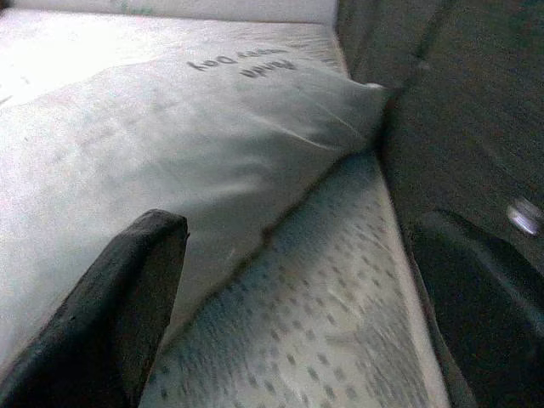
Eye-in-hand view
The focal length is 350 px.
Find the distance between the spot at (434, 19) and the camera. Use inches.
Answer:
13.8 in from the camera.
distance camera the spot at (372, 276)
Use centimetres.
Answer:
About 35.3 cm from the camera.
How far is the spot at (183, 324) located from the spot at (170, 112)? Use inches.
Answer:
roughly 7.3 in
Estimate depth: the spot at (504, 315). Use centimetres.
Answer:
It's about 6.6 cm away.
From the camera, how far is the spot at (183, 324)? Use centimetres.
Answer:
29.5 cm, roughly.
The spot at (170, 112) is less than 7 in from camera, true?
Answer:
nope
